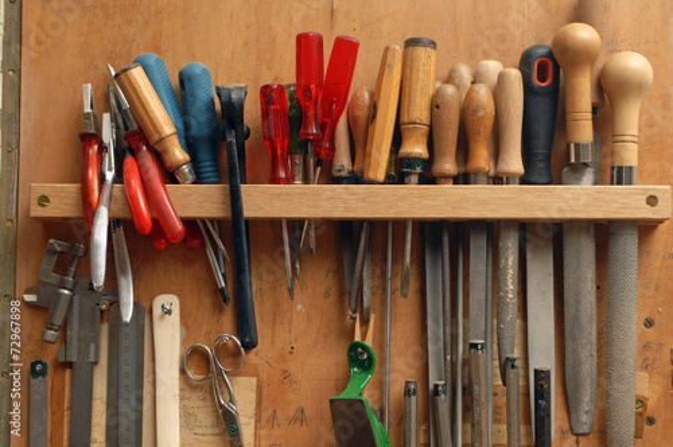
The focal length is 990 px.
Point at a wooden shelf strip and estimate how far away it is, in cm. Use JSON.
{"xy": [385, 199], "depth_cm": 83.7}
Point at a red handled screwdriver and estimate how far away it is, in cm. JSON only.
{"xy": [310, 97], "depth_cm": 83.9}
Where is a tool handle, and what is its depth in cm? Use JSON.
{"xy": [539, 111], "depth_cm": 85.5}
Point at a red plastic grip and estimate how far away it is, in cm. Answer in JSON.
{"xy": [335, 92], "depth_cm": 83.9}
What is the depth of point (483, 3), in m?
0.903
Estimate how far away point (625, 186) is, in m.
0.839
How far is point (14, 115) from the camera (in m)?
0.896
